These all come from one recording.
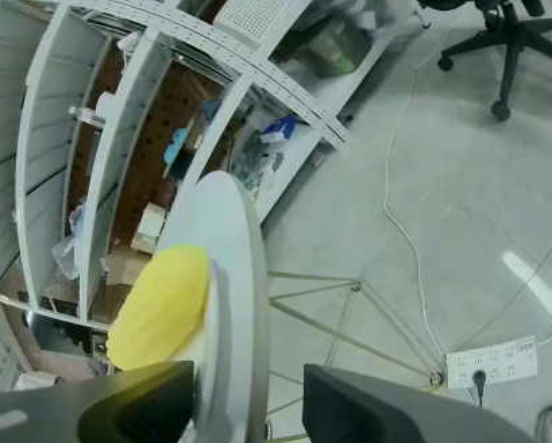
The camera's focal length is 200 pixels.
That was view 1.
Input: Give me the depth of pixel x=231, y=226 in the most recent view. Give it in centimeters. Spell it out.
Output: thirteen centimetres
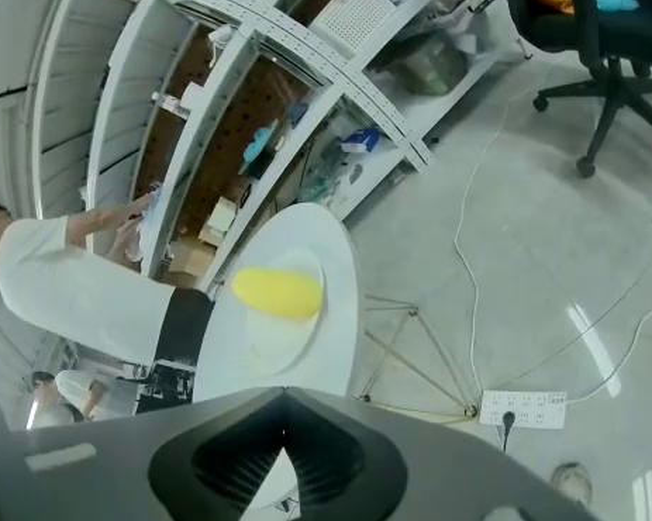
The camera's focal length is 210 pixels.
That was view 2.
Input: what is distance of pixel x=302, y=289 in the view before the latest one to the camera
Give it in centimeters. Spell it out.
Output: eighty-seven centimetres
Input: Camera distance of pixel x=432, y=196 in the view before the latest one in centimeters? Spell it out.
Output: sixty-two centimetres
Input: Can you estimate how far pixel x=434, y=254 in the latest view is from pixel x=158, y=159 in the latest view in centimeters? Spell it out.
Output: one hundred eighty centimetres
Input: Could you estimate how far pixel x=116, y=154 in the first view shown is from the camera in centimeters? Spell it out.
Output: ninety-five centimetres
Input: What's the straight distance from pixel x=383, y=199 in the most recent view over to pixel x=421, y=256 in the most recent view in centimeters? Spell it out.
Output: forty-five centimetres
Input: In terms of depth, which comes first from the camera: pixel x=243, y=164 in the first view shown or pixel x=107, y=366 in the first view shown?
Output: pixel x=243, y=164 in the first view shown
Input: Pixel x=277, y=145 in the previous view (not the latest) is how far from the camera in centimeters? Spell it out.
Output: one hundred twenty-two centimetres
